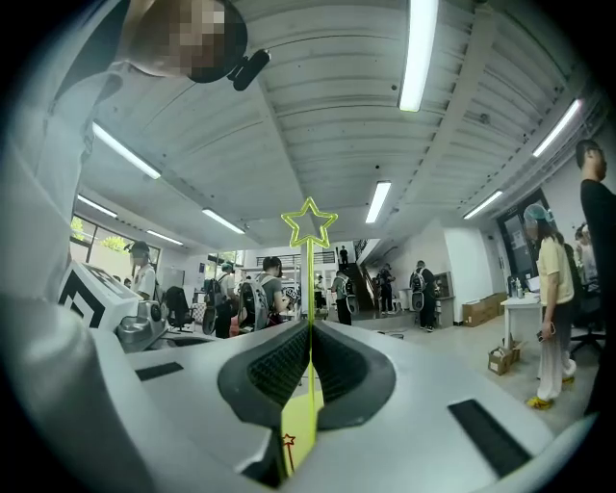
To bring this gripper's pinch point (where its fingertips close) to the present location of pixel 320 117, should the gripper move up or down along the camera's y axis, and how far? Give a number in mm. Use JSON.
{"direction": "up", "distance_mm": 1552}

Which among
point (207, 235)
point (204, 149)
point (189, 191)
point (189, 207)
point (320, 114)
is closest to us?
point (320, 114)

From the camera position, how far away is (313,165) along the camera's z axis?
6.782ft

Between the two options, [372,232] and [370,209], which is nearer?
[370,209]

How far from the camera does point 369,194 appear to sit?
279.4 cm

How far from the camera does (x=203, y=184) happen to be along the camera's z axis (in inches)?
85.98

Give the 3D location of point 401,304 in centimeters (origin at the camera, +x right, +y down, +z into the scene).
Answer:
(351.9, 226.1, 483.8)

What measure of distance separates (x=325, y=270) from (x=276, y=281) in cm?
454.8

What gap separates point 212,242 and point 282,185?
12.884ft

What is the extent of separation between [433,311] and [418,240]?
226.9 centimetres

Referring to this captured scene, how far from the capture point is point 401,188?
251.8cm

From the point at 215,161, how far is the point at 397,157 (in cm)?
281.1

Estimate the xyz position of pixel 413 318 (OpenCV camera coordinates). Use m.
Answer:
(3.010, 2.112, 3.467)

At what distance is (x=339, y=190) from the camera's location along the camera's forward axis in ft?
8.70

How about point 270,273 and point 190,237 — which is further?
point 190,237

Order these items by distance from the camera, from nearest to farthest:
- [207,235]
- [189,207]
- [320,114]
[320,114] → [189,207] → [207,235]

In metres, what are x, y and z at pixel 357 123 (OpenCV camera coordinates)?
(0.569, -1.496, 1.405)

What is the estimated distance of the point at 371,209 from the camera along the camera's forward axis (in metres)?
2.49

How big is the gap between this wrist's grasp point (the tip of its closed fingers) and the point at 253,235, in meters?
4.62

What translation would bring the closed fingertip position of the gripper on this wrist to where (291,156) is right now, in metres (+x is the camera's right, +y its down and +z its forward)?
(-0.276, -1.346, 1.765)

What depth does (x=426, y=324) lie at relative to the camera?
286.9 centimetres

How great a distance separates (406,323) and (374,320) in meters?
0.99

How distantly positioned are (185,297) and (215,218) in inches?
73.87

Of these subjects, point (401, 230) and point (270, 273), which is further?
point (401, 230)

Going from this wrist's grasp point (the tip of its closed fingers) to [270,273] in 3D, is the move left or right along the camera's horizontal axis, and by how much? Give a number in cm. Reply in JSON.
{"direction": "left", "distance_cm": 41.1}

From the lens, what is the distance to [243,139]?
5.015ft

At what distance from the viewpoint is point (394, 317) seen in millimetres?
3661
